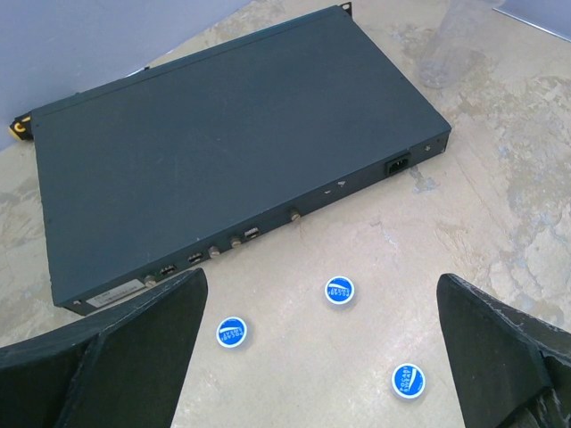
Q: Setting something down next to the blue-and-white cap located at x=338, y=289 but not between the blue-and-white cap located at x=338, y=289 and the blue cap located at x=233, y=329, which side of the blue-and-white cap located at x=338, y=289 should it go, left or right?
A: right
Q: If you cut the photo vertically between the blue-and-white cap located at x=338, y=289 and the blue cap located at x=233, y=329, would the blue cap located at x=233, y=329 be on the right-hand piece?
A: no
